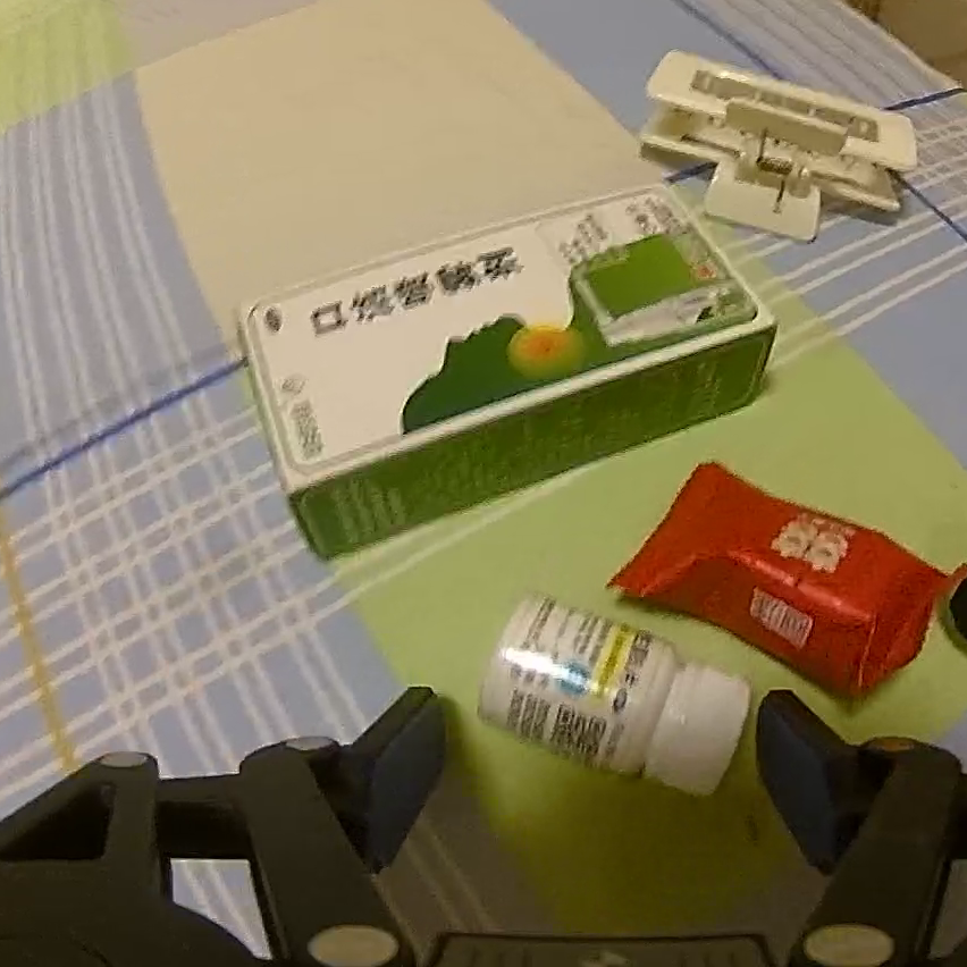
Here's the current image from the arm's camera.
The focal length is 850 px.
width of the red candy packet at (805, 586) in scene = 29mm
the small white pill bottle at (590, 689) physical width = 25mm
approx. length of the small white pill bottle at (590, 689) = 45mm
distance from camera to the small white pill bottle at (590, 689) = 140mm
